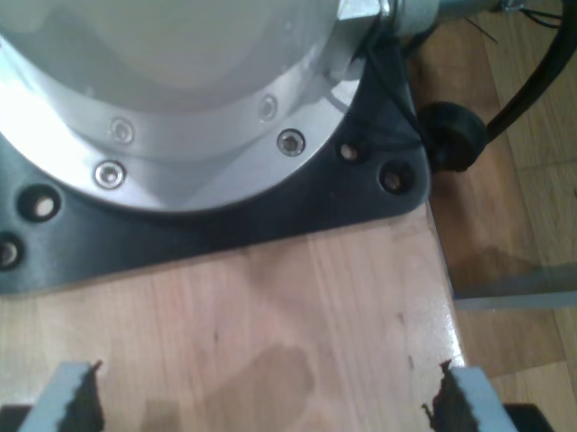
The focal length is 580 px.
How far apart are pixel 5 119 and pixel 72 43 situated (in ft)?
0.242

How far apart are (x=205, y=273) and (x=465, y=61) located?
95.3 centimetres

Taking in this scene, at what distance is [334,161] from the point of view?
191mm

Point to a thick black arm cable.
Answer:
(535, 89)

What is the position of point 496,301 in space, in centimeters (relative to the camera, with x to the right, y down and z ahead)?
(20.4, 8.3, 57.6)

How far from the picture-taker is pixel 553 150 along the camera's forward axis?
103.6cm

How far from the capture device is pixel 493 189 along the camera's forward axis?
100.6cm

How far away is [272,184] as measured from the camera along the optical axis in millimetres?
176

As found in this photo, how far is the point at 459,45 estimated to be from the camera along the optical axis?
1033 mm

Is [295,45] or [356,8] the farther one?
[356,8]

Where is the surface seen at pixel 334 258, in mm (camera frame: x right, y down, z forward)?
(15, 14, 191)

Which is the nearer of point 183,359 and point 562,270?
point 183,359

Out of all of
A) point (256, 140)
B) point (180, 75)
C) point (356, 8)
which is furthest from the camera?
point (256, 140)

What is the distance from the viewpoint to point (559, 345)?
98.3 cm

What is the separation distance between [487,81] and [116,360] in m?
0.982

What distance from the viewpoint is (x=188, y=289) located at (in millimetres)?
182

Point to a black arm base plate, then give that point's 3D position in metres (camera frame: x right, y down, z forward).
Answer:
(217, 229), at (-0.022, 0.004, 0.182)

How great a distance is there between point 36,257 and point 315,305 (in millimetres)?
86

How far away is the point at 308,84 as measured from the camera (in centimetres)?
18.0
